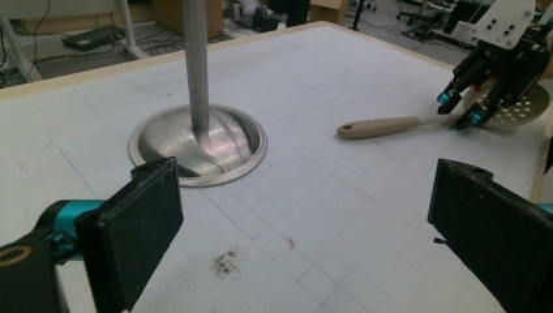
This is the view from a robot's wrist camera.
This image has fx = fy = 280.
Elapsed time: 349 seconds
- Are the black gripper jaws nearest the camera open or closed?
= The nearest jaws are open, with a wide gap between them.
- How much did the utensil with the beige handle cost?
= Can't tell from the photo.
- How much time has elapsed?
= 349 seconds
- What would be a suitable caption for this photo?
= A robot gripper faces a white work surface while another gripper reaches for a slotted utensil.
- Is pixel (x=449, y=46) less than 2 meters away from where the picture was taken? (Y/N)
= N
